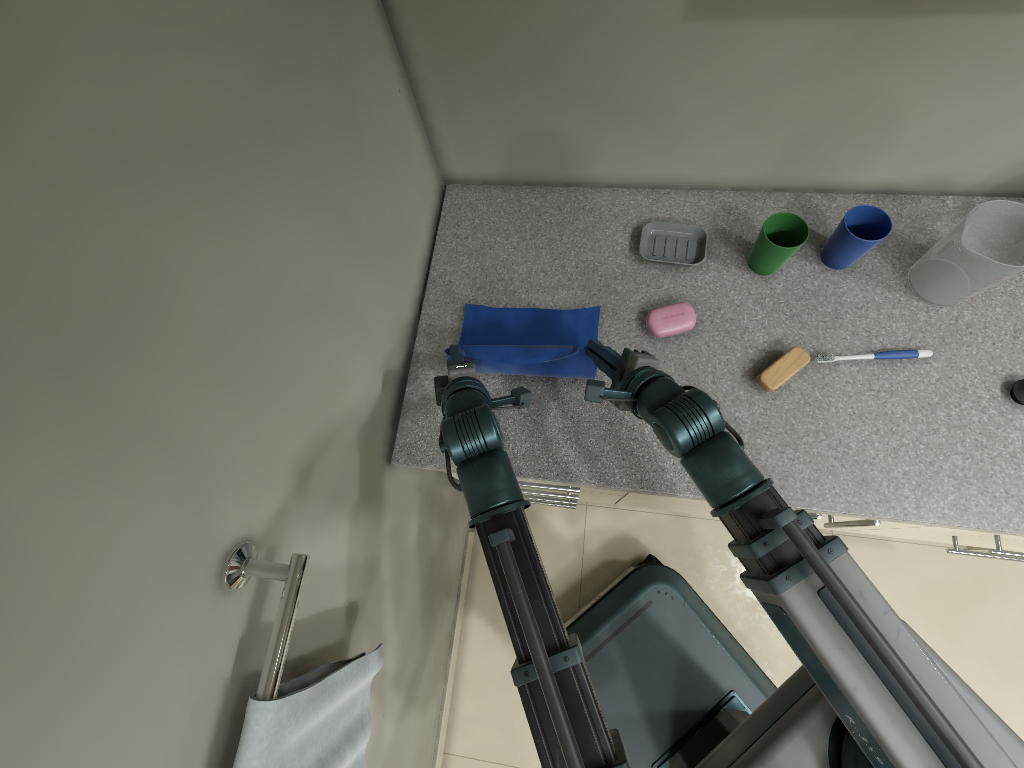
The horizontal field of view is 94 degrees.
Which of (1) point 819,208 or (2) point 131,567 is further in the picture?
(1) point 819,208

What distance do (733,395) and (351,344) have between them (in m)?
0.64

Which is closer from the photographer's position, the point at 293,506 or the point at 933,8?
the point at 293,506

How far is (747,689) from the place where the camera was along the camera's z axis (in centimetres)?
122.8

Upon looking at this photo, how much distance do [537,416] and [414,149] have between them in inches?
21.22

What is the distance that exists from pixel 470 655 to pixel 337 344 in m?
1.31

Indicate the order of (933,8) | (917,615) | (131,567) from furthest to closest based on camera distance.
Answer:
1. (917,615)
2. (933,8)
3. (131,567)

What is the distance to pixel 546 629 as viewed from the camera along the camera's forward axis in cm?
49.0

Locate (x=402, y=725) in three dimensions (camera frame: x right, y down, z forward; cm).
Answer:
(-25.0, 78.1, 108.3)

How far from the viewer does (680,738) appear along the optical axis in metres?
1.21

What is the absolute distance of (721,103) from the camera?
78.5cm

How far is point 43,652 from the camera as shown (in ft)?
1.03

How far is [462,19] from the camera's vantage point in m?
0.71

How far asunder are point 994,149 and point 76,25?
1.22 meters

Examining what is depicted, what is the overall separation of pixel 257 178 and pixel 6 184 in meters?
0.22

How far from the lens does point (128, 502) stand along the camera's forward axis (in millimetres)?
364

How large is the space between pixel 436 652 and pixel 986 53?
164.5 centimetres

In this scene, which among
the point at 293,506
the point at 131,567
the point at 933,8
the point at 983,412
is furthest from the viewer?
the point at 983,412

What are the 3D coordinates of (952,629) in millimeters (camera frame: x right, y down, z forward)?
(1337, 745, 1438)

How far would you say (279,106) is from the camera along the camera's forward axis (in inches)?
19.58

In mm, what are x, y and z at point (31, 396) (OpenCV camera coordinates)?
(-298, 8, 294)

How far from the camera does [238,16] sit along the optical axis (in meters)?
0.43

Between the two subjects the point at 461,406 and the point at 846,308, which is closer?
the point at 461,406
